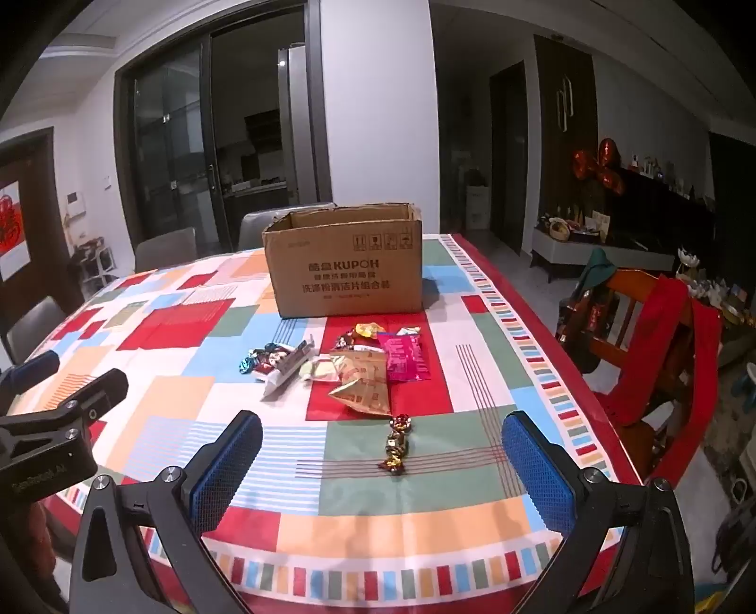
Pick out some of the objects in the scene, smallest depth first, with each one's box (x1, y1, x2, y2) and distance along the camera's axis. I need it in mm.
gold wrapped candy: [378, 454, 405, 475], 231 mm
gold wrapped candy: [385, 431, 407, 457], 242 mm
gold wrapped candy: [389, 414, 412, 433], 267 mm
pink snack packet: [377, 333, 430, 382], 335 mm
cardboard box: [262, 204, 422, 318], 404 mm
gray chair: [135, 227, 198, 273], 872 mm
gray chair: [237, 203, 333, 251], 892 mm
red balloon: [573, 150, 598, 180], 1794 mm

